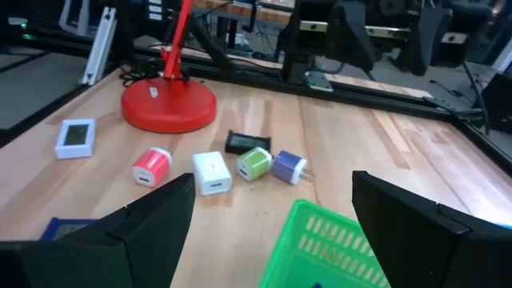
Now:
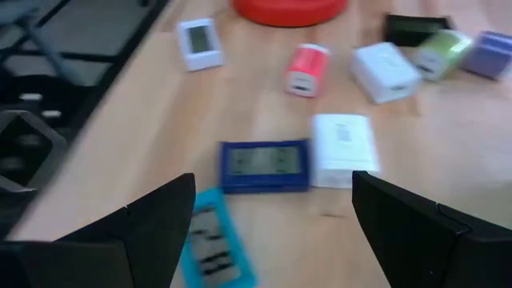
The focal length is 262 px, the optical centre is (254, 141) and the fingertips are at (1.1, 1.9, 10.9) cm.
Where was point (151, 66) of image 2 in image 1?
[23, 151]
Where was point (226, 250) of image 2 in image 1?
out of view
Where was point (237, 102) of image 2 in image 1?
[89, 187]
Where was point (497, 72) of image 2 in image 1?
[289, 179]
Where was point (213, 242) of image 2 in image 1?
out of view
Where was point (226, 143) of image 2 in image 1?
[57, 220]
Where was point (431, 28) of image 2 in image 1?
[256, 144]
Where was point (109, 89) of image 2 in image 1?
out of view
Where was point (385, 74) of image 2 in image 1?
[206, 173]
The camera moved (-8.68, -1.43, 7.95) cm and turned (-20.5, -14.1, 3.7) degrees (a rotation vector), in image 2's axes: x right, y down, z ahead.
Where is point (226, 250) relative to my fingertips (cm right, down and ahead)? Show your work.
Match in image 1: out of view, so can't triangulate
Estimated depth ≈ 14.9 cm
Right of the camera = (x - centre x) · depth / focal length = (226 - 254) · 14.9 / 262 = -1.6 cm
Down from the camera = (y - centre y) · depth / focal length = (250 - 141) · 14.9 / 262 = 6.2 cm
From the fingertips = (right, down, depth) - fingertips = (-1.6, 6.2, 14.9) - (1.1, 1.9, 10.9) = (-2.7, 4.3, 4.0) cm
Would the fingertips close on that exact spot? no
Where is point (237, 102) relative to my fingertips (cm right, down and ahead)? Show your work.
Match in image 1: (89, 187)
Lens distortion: small
Without the rotation = (89, 187) rotated by (20.5, 14.1, -3.7) degrees = (169, 100)
Disparity in x = 169 - 237 = -68 px
Pixels from centre = 169 - 254 = -85 px
Depth = (focal length · move right - pixels from centre · move ahead) / disparity = (262 · (-8.68) - (-85) · 7.95) / (-68) = (-2274.16 - (-675.75)) / (-68) = -1598.41 / (-68) = 23.5 cm
Right of the camera = (x - centre x) · depth / focal length = (237 - 254) · 23.5 / 262 = -1.5 cm
Down from the camera = (y - centre y) · depth / focal length = (102 - 141) · 23.5 / 262 = -3.5 cm
From the fingertips = (right, down, depth) - fingertips = (-1.5, -3.5, 23.5) - (1.1, 1.9, 10.9) = (-2.6, -5.4, 12.6) cm
Would the fingertips close on that exact spot? no
